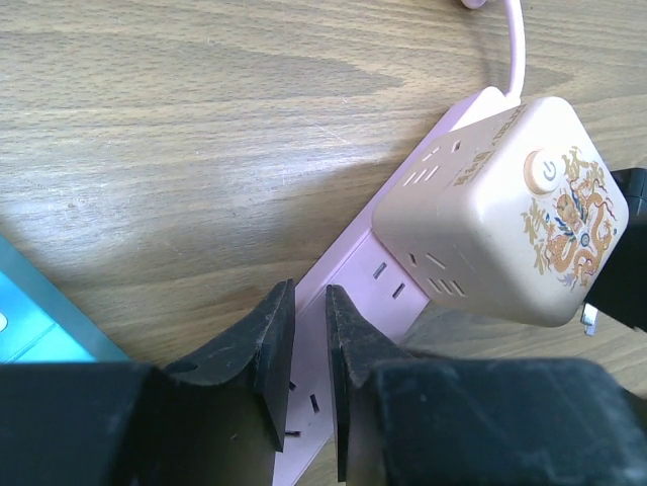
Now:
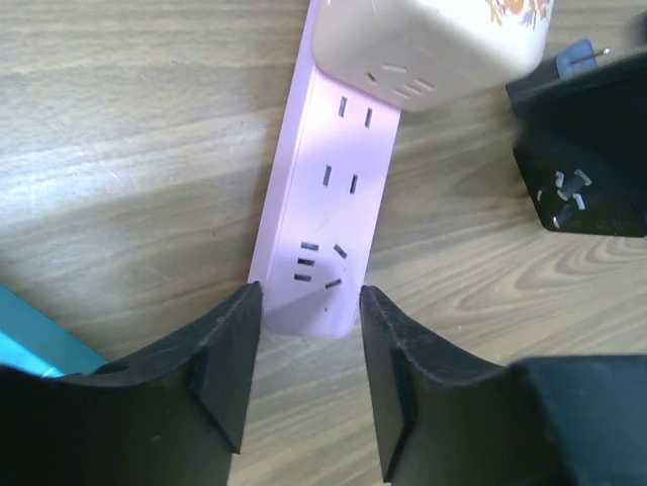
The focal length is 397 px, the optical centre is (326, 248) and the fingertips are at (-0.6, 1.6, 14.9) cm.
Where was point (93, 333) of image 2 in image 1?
[97, 305]
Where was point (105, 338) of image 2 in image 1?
[110, 312]
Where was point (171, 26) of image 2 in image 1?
[213, 8]
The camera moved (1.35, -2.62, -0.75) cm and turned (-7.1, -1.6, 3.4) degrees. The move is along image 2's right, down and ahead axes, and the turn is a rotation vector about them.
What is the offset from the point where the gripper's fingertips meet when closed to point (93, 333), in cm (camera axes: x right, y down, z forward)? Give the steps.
Same point in image 1: (97, 305)
Lens distortion: small
Without the rotation = (97, 305) rotated by (7.1, 1.6, -3.4) degrees = (116, 268)
Parallax in y = 268 - 333 = -65 px
Pixels from centre = 268 - 248 = 20 px
Depth = (focal length * move down - pixels from centre * move ahead) / parallax = (397 * (-2.62) - 20 * (-0.75)) / (-65) = (-1040.14 - (-15)) / (-65) = -1025.14 / (-65) = 15.8 cm
Right of the camera = (x - centre x) * depth / focal length = (93 - 326) * 15.8 / 397 = -9.3 cm
Down from the camera = (y - centre y) * depth / focal length = (333 - 248) * 15.8 / 397 = 3.4 cm
From the fingertips = (right, down, depth) - fingertips = (-9.3, 3.4, 15.8) - (-0.6, 1.6, 14.9) = (-8.7, 1.8, 0.9) cm
Between the fingers? no
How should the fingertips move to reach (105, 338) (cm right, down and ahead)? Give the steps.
Same point in image 1: (110, 312)
Lens distortion: small
Without the rotation = (110, 312) rotated by (7.1, 1.6, -3.4) degrees = (130, 274)
Parallax in y = 274 - 338 = -64 px
Pixels from centre = 274 - 248 = 26 px
Depth = (focal length * move down - pixels from centre * move ahead) / parallax = (397 * (-2.62) - 26 * (-0.75)) / (-64) = (-1040.14 - (-19.5)) / (-64) = -1020.64 / (-64) = 15.9 cm
Right of the camera = (x - centre x) * depth / focal length = (105 - 326) * 15.9 / 397 = -8.9 cm
Down from the camera = (y - centre y) * depth / focal length = (338 - 248) * 15.9 / 397 = 3.6 cm
From the fingertips = (right, down, depth) - fingertips = (-8.9, 3.6, 15.9) - (-0.6, 1.6, 14.9) = (-8.3, 2.0, 1.0) cm
Between the fingers? no
